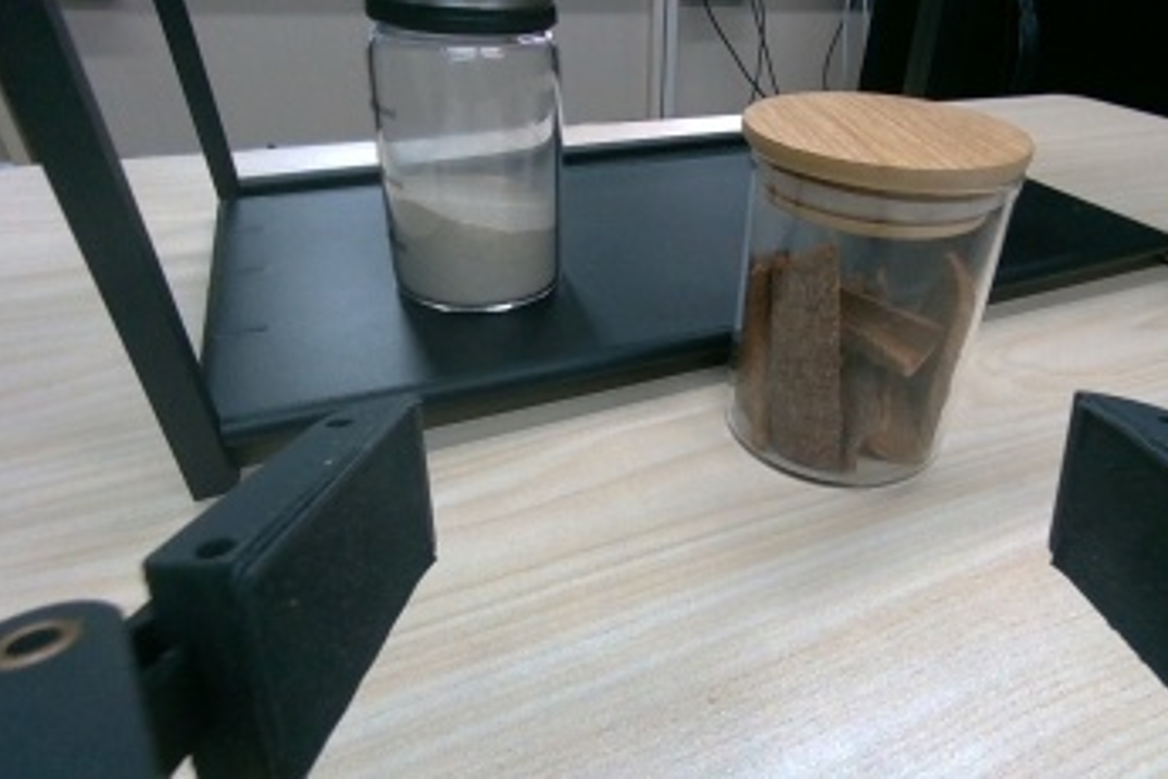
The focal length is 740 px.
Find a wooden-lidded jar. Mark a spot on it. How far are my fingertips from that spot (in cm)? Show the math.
Where the fingertips would meet: at (745, 421), depth ≈ 11.4 cm
Wooden-lidded jar: at (885, 171), depth ≈ 14.9 cm
Ahead = object depth - fingertip depth = 14.9 - 11.4 = 3.5 cm
Right of the fingertips ≈ 3.1 cm
Down from the fingertips ≈ -4.8 cm
Total distance = √(ahead² + right² + down²) = √(3.5² + 3.1² + (-4.8)²) = 6.7 cm
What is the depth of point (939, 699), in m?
0.146
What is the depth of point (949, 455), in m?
0.212
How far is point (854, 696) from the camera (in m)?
0.146
